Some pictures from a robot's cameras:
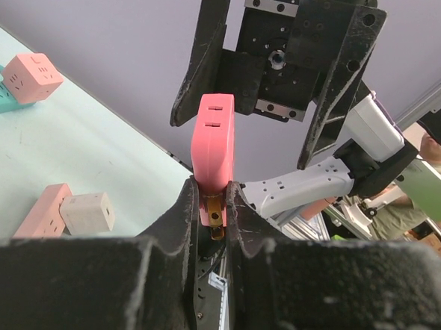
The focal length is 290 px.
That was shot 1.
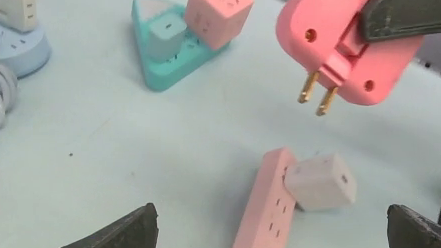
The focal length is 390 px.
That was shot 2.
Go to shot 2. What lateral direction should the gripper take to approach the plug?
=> right
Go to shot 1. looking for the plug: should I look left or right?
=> left
